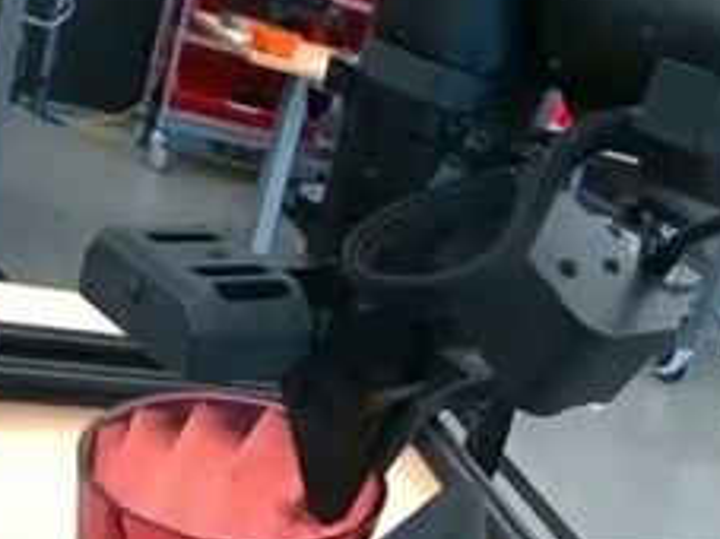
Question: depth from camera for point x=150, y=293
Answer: Somewhere near 10.0 inches.

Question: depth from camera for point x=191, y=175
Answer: Somewhere near 171.3 inches.

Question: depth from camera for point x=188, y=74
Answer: Somewhere near 164.6 inches.

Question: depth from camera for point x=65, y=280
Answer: Somewhere near 118.0 inches.

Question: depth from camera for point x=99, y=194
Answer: Somewhere near 148.3 inches.

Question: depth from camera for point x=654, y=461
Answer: Somewhere near 115.9 inches.

